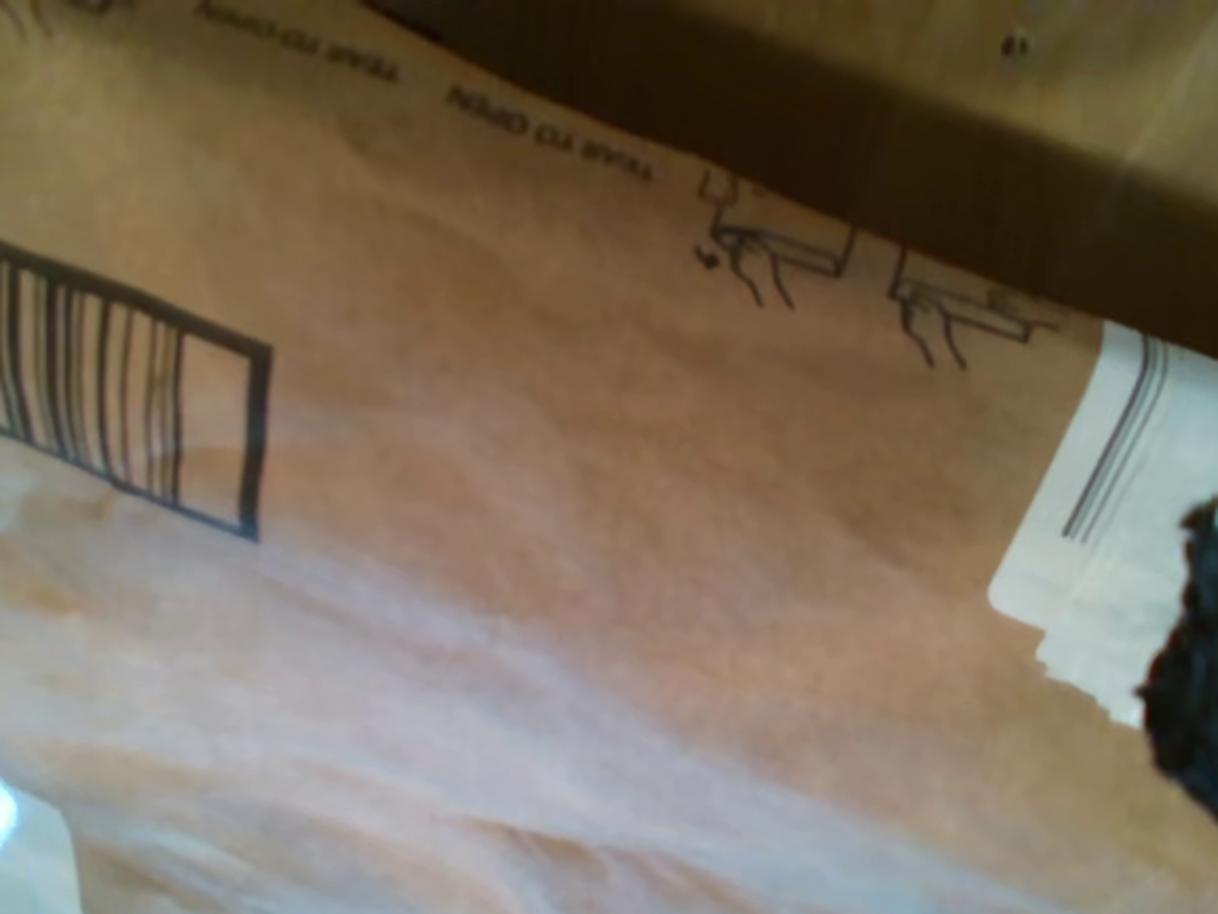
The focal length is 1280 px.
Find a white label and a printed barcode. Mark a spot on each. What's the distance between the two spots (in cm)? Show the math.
White label: at (1113, 547), depth ≈ 15.5 cm
Printed barcode: at (89, 381), depth ≈ 18.4 cm
Gap in the image plane ≈ 13.5 cm
Depth gap = 18.4 - 15.5 = 2.9 cm
Distance = sqrt(gap in the image plane^2 + depth gap^2) = sqrt(13.5^2 + 2.9^2) = 13.8 cm
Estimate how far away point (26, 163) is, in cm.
16.9
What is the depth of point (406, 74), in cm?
15.9
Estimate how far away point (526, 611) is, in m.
0.18
